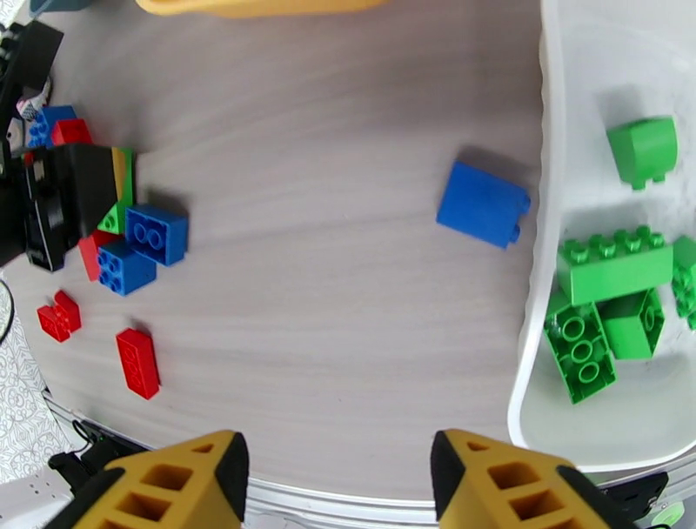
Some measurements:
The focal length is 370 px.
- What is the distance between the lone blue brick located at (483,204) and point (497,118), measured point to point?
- about 4.6 centimeters
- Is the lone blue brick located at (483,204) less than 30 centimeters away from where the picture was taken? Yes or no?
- yes
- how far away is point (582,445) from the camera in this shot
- about 14.4 centimeters
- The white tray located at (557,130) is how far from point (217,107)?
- about 19.2 centimeters
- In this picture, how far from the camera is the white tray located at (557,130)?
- about 9.9 centimeters
